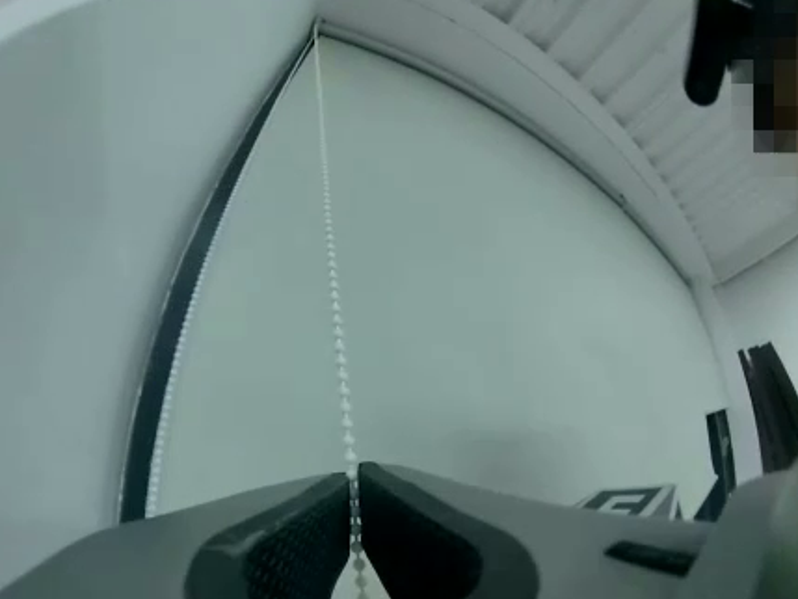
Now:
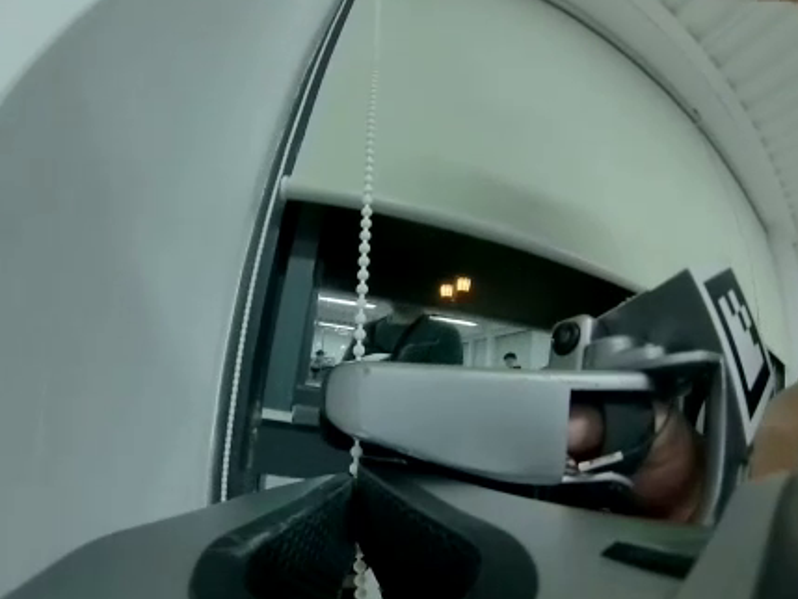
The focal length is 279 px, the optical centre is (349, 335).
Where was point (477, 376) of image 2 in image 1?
moved
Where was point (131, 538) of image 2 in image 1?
on the gripper
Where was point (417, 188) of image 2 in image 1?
hidden
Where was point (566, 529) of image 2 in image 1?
on the gripper
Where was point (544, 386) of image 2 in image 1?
moved
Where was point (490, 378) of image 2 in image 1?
moved
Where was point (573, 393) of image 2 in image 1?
moved
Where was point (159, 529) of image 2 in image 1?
on the gripper
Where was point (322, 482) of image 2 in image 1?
on the gripper
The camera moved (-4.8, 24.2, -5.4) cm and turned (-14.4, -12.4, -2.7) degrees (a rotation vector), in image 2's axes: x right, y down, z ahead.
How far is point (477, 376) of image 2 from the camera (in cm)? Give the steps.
Same point in image 1: it moved, so can't triangulate
Depth ~ 6.7 cm
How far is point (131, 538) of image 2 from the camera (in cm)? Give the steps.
Same point in image 1: it moves with the camera, so can't triangulate
Depth ~ 4.7 cm
